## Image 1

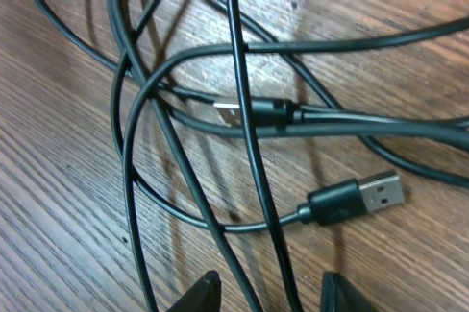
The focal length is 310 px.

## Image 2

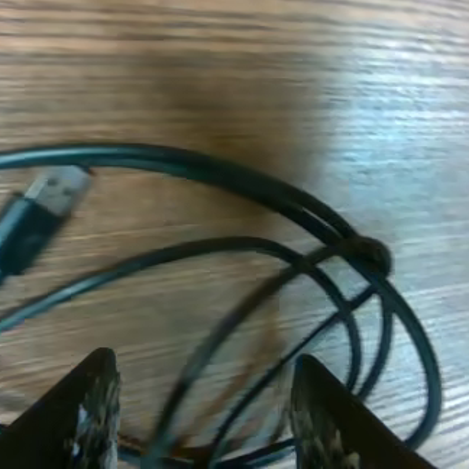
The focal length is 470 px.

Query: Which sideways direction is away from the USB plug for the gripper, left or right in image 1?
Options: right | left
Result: left
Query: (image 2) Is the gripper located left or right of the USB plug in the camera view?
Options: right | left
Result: right
